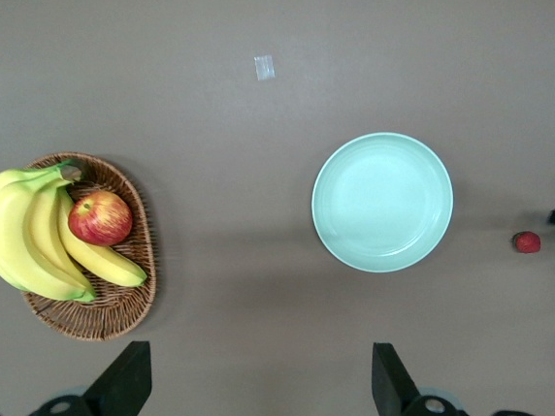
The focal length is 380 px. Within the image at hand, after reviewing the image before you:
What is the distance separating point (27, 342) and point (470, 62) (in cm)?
79.1

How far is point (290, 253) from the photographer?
563 millimetres

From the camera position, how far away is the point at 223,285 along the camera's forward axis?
1.888 ft

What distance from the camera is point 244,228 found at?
560mm

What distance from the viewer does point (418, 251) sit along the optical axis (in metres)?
0.536

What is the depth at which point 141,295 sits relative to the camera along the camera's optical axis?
565 mm

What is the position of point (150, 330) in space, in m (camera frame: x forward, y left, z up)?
(0.592, 0.199, -0.192)

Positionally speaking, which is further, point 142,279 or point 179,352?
point 179,352

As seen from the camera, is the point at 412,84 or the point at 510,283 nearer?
the point at 412,84

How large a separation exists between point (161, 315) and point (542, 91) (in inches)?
25.46

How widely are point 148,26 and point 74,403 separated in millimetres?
527

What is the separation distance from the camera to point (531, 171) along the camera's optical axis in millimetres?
530

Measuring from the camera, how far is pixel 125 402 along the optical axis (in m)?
0.128

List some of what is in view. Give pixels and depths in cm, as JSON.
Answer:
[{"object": "plate", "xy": [382, 202], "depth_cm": 54.0}, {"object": "small pale scrap", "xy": [264, 67], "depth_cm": 52.2}]

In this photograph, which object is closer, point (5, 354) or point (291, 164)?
point (291, 164)

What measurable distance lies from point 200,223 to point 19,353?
36.9 cm

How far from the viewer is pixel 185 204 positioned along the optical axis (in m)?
0.557

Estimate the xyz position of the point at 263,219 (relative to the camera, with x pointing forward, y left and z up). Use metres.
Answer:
(0.556, 0.021, -0.017)
